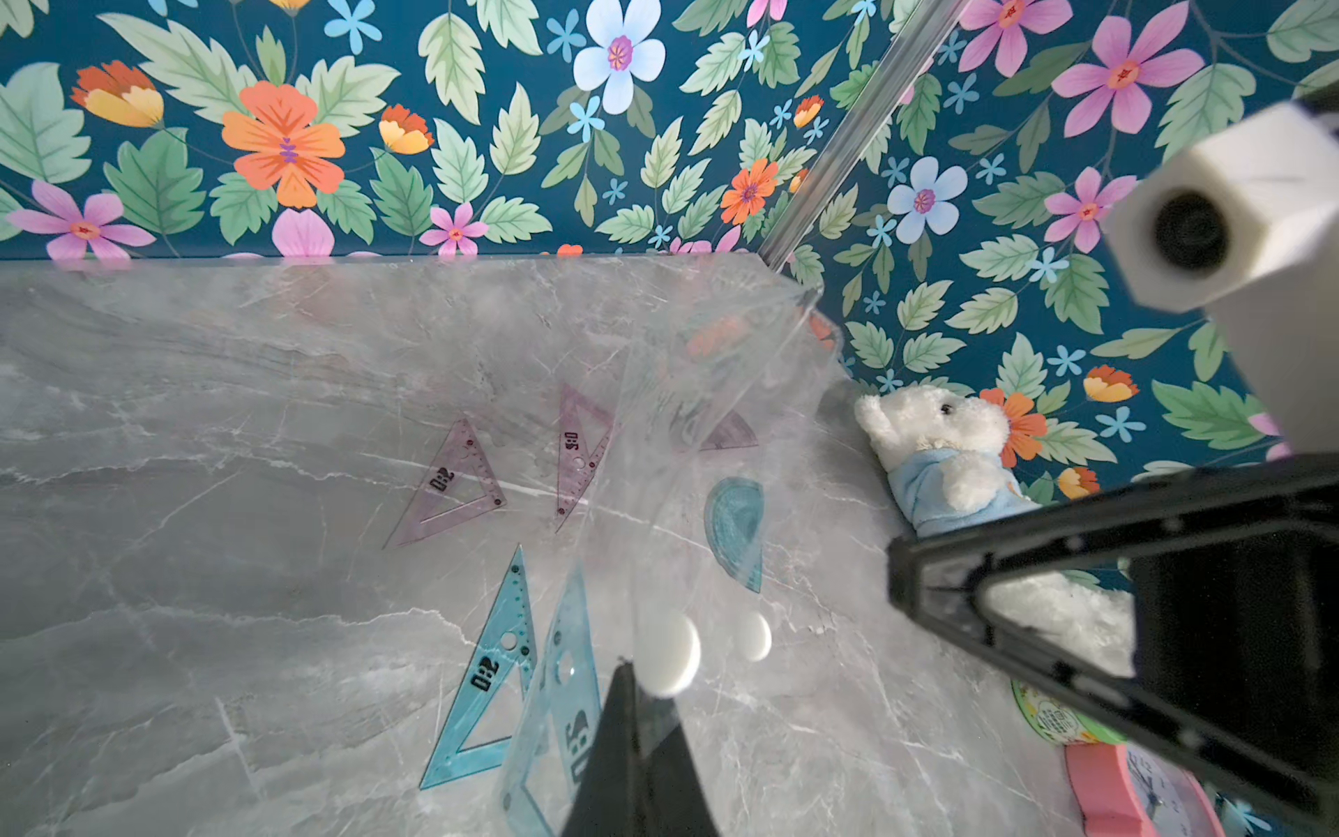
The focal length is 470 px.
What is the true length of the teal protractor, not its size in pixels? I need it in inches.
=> 3.5
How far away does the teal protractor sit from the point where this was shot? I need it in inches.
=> 16.2
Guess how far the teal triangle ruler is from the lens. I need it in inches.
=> 10.8
